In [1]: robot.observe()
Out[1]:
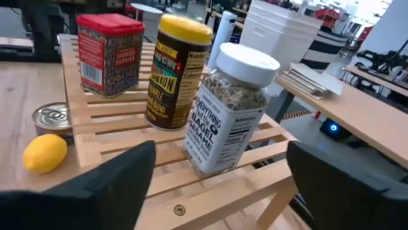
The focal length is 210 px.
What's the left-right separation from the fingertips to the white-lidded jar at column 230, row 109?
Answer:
0.8 cm to the right.
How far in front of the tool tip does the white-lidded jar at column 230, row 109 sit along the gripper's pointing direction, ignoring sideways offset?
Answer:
~3.7 cm.
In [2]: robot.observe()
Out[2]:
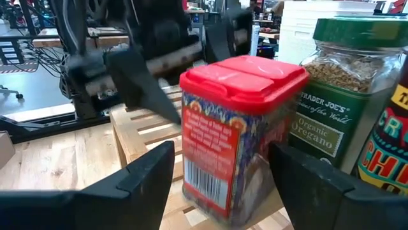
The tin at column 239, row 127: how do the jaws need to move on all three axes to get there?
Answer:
0.4 cm to the right, then 2.2 cm up, then 1.9 cm back.
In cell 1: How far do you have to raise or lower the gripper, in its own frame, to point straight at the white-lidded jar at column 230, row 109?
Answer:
1.0 cm up.
